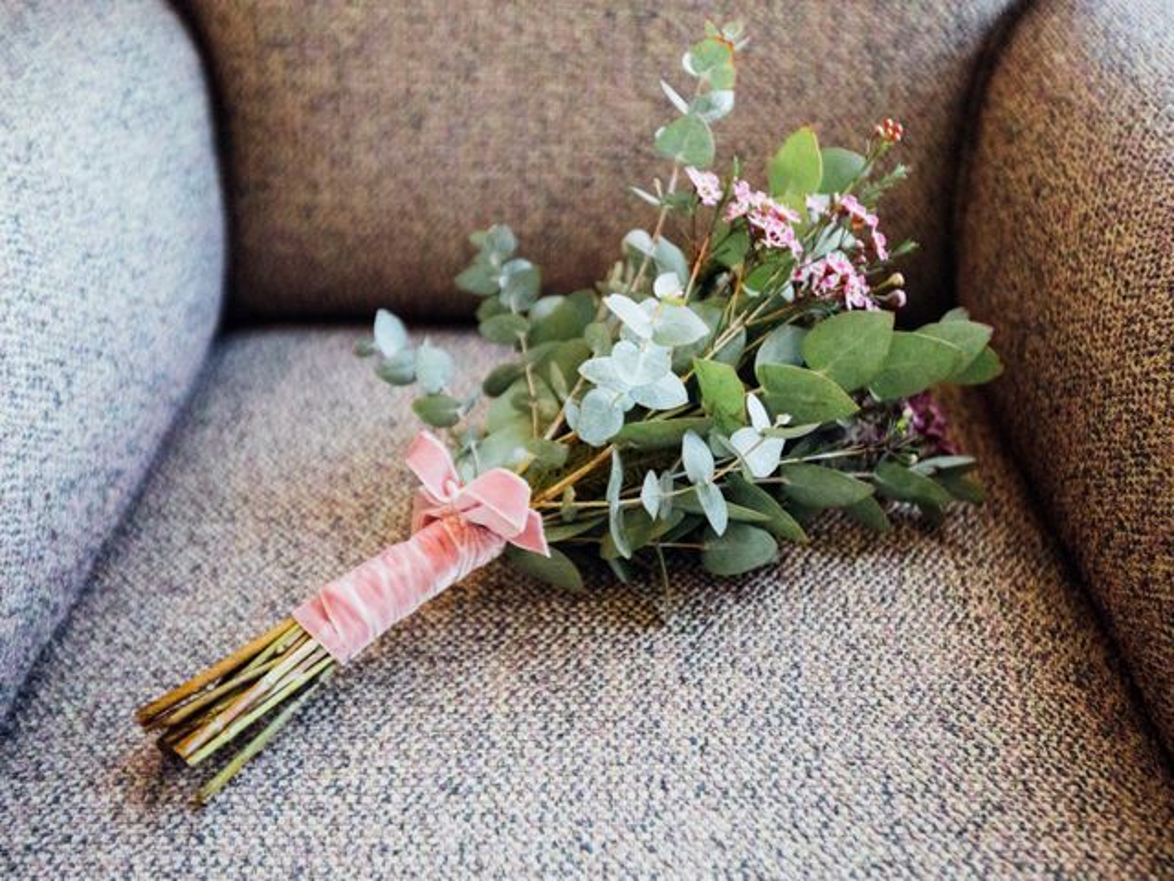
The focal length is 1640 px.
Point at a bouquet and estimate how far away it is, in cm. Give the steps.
Pixel: (644, 404)
Opposite edges: (153, 727), (908, 243)
Size in the image = √((908 - 153)² + (727 - 243)²) = 897 px
True size ≈ 40.4 cm
Distance from the camera = focal length · true size / size in the image = 1640 · 40.4 / 897 = 73.9 cm
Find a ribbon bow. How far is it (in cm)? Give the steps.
Pixel: (474, 496)
Opposite edges: (408, 461), (545, 535)
Size in the image = √((545 - 408)² + (535 - 461)²) = 156 px
True size ≈ 6.9 cm
Distance from the camera = focal length · true size / size in the image = 1640 · 6.9 / 156 = 72.5 cm
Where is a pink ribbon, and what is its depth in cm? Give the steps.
Pixel: (428, 553)
Opposite edges: (316, 639), (516, 474)
Size in the image = √((516 - 316)² + (639 - 474)²) = 259 px
True size ≈ 11.5 cm
Distance from the camera = focal length · true size / size in the image = 1640 · 11.5 / 259 = 72.8 cm
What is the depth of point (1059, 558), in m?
0.782
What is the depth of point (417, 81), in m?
0.892
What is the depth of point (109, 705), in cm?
72.2
